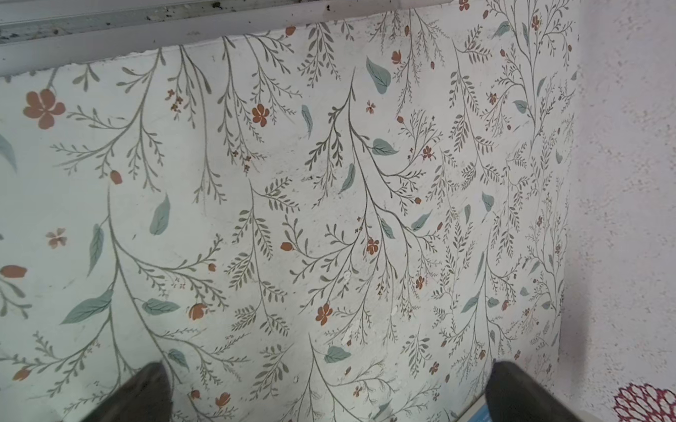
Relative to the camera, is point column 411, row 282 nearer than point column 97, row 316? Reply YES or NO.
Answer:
NO.
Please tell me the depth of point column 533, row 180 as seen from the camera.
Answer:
0.479 m.
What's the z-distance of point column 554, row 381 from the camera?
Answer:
0.694 m.
